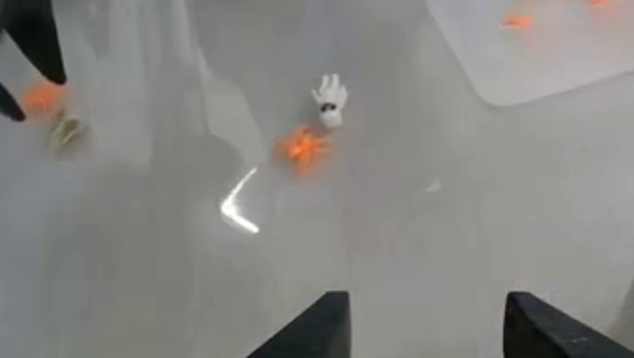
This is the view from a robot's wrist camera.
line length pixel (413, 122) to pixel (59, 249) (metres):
0.202
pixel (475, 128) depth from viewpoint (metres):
0.328
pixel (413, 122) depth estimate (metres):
0.337
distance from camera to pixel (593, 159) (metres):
0.305
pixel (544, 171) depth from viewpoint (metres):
0.305
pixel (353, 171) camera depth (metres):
0.323
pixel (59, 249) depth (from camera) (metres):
0.323
